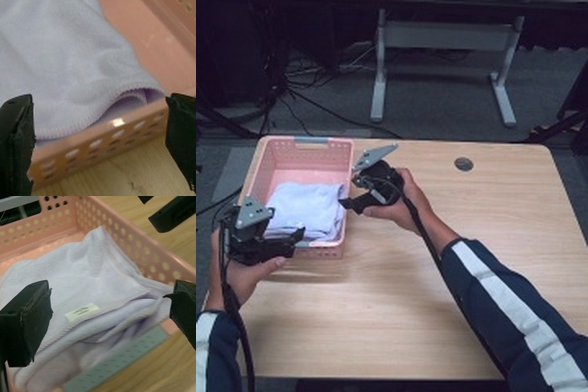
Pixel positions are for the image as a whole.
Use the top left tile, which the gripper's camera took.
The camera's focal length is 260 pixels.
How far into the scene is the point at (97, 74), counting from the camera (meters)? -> 0.197 meters or so.
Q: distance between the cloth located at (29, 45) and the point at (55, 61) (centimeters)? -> Around 2.6 centimeters.
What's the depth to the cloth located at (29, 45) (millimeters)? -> Around 207 millimeters.
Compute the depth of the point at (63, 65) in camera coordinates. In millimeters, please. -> Estimated at 205 millimeters.
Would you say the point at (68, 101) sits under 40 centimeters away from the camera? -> Yes.
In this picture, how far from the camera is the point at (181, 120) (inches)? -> It's roughly 3.5 inches from the lens.
